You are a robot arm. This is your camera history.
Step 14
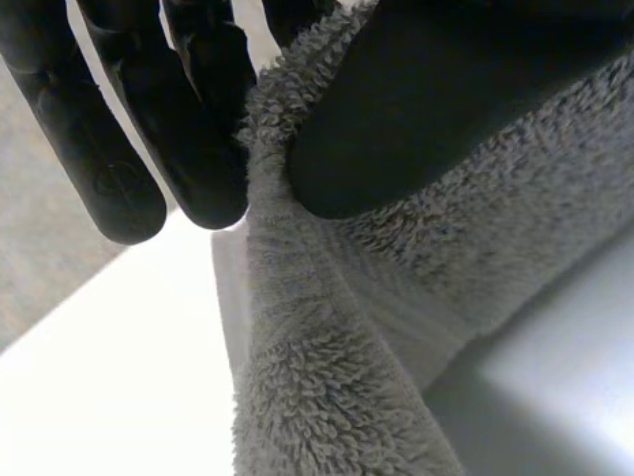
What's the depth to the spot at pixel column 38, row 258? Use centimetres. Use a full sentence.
Judging by eye, the spot at pixel column 38, row 258 is 61 cm from the camera.

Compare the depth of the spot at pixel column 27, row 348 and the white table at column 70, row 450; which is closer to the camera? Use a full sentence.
Comparing how far the spot at pixel column 27, row 348 and the white table at column 70, row 450 are from the camera, the nearer is the white table at column 70, row 450.

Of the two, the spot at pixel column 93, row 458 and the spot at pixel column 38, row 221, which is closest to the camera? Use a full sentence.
Of the two, the spot at pixel column 93, row 458 and the spot at pixel column 38, row 221, the one nearest the camera is the spot at pixel column 93, row 458.

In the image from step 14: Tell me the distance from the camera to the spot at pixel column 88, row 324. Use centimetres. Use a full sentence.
Measured from the camera, the spot at pixel column 88, row 324 is 51 cm away.

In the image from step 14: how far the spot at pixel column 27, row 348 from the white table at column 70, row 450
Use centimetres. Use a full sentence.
Between the spot at pixel column 27, row 348 and the white table at column 70, row 450, the distance is 28 cm.

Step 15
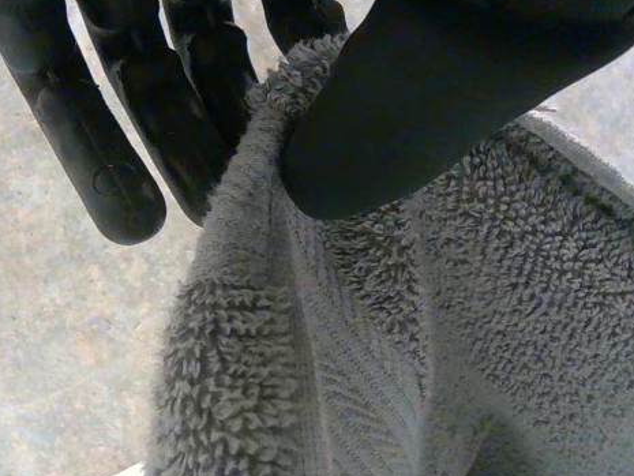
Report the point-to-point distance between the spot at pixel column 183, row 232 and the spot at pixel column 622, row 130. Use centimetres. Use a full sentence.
As the crow flies, the spot at pixel column 183, row 232 to the spot at pixel column 622, row 130 is 66 cm.

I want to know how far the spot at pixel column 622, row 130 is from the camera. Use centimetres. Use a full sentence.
From the lens, the spot at pixel column 622, row 130 is about 83 cm away.

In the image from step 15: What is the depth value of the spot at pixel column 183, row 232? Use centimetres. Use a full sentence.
In camera coordinates, the spot at pixel column 183, row 232 has a depth of 63 cm.

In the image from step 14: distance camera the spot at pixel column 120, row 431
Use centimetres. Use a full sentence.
The distance between the lens and the spot at pixel column 120, row 431 is 32 cm.

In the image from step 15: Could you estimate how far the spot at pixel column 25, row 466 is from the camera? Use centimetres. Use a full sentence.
The distance between the lens and the spot at pixel column 25, row 466 is 59 cm.

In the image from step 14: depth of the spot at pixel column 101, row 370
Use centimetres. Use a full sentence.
Looking through the camera, the spot at pixel column 101, row 370 is about 40 cm away.

